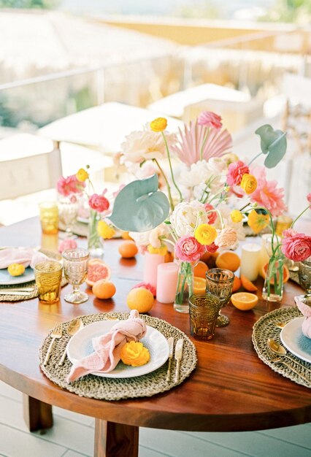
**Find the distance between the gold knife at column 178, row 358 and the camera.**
2013 mm, roughly.

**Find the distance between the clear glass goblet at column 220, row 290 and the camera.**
2204 mm, roughly.

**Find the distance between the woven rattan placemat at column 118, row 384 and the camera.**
1923 mm, roughly.

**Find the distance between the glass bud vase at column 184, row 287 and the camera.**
2274 mm, roughly.

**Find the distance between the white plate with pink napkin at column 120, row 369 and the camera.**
1960 mm, roughly.

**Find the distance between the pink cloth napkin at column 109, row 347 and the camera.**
1961 mm, roughly.

